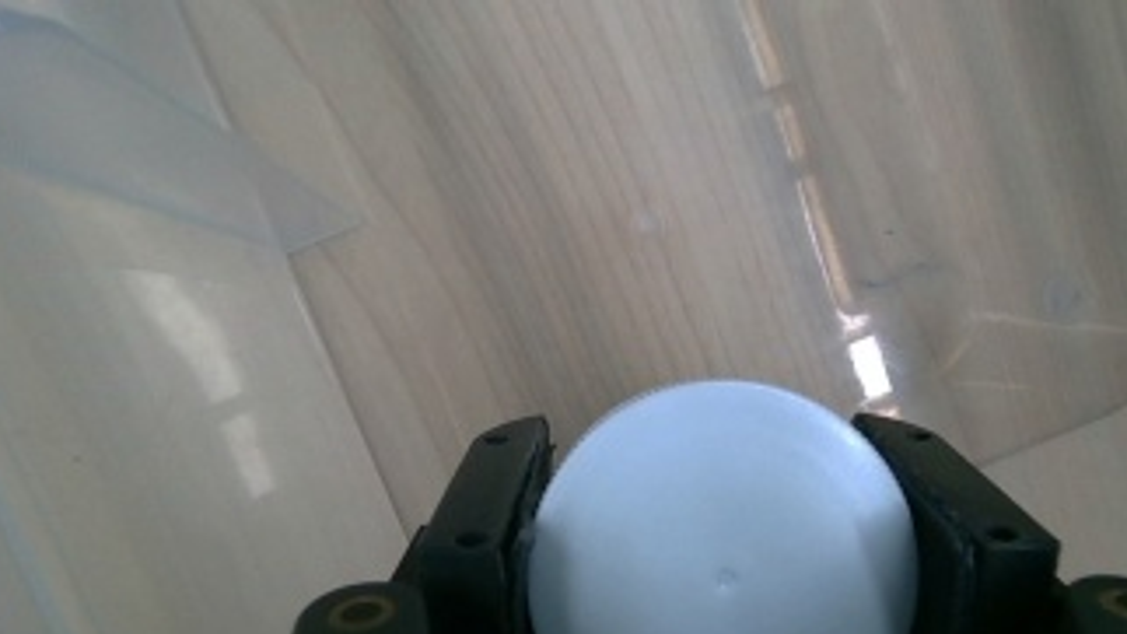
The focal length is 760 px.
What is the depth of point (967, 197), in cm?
15.8
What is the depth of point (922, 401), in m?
0.16
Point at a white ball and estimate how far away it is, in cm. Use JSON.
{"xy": [722, 565], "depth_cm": 7.8}
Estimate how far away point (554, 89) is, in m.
0.15
